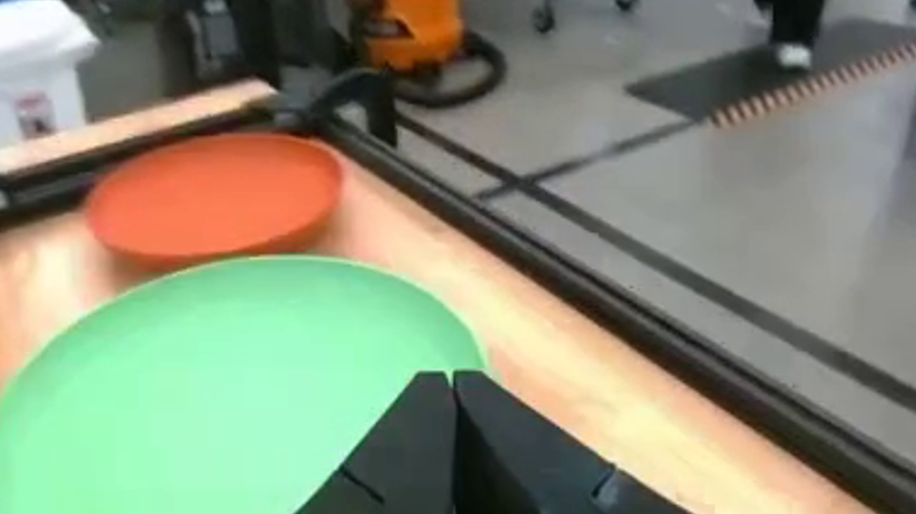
**Question:** Is the mint green plate at 190,408 on the gripper's right or left side?
**Answer:** left

**Question:** Approach-axis distance from fingertips to the mint green plate at 190,408, please.
**Answer:** around 27.8cm

